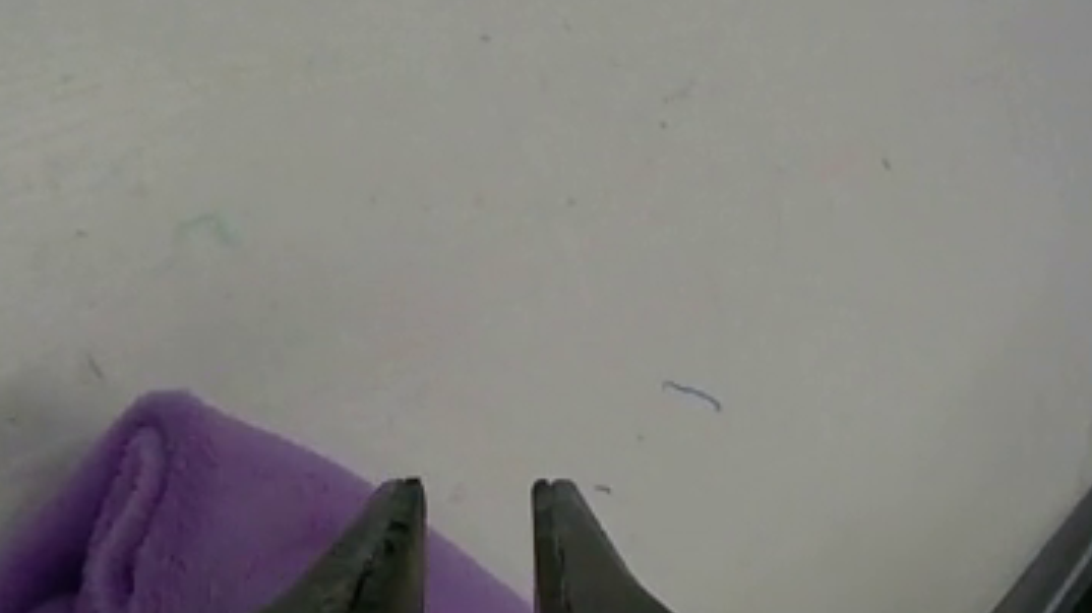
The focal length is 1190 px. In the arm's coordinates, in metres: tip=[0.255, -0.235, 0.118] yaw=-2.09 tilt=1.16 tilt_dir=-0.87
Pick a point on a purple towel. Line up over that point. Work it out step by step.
Purple towel: pixel (193, 513)
Spot straight below the gripper: (264, 503)
Gap right in the image ≈ -0.012 m
Gap up in the image ≈ -0.002 m
Image right, in the arm's axes = (cos(yaw), sin(yaw)) = (cos(-2.09), sin(-2.09)) = (-0.496, -0.868)
Image up, in the arm's axes = (-sin(yaw), cos(yaw)) = (0.868, -0.496)
Move = gap right · image right + gap up · image up = -0.012 · (-0.496, -0.868) + (-0.002) · (0.868, -0.496) = (0.004, 0.011) m
Target = tip + move = (0.255, -0.235) + (0.004, 0.011) = (0.259, -0.224) m
Length of the move = √(0.004² + 0.011²) = 0.012 m
Already lined up (within 0.02 m)? 0.012 < 0.02, so yes
